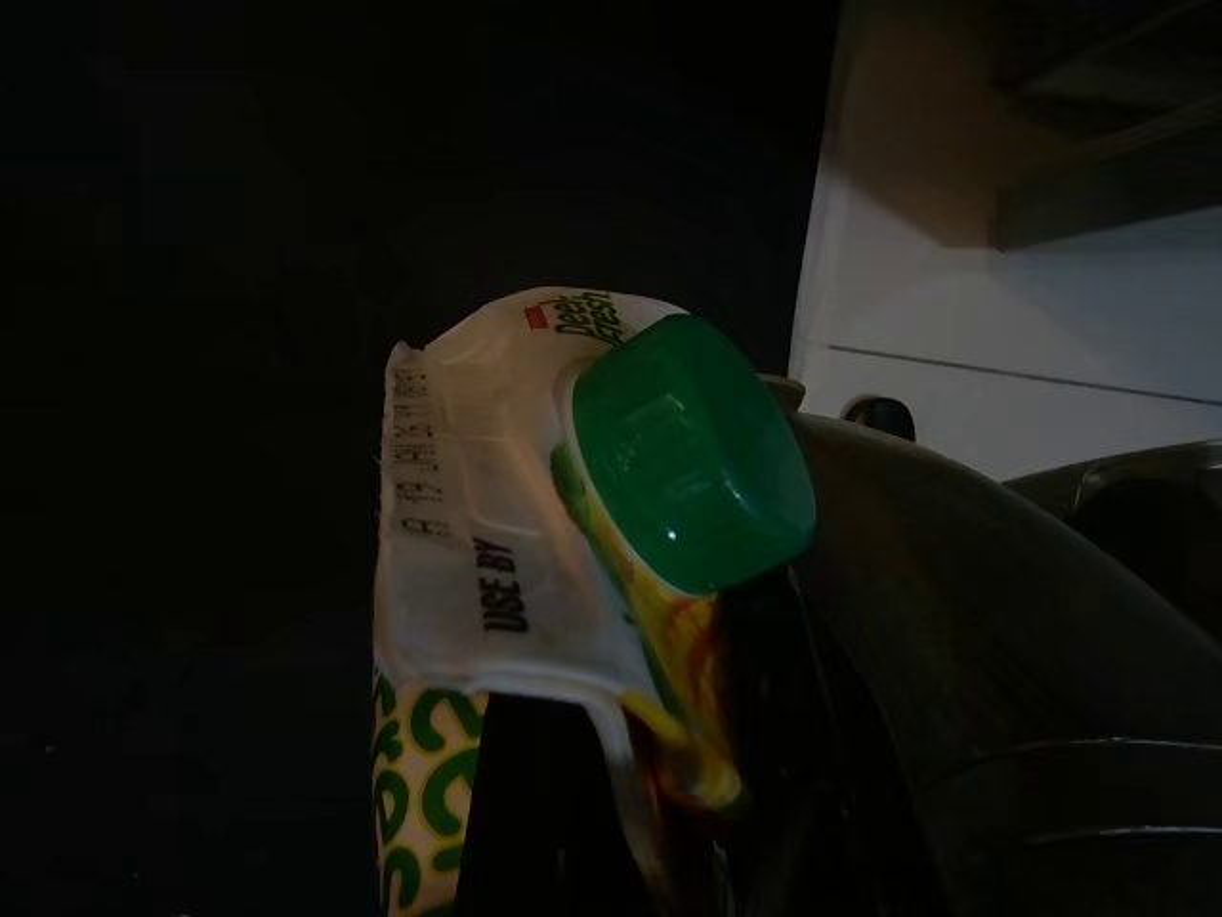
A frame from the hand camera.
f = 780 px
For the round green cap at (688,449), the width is 2.0 cm.
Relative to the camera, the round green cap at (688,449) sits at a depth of 6.9 cm.
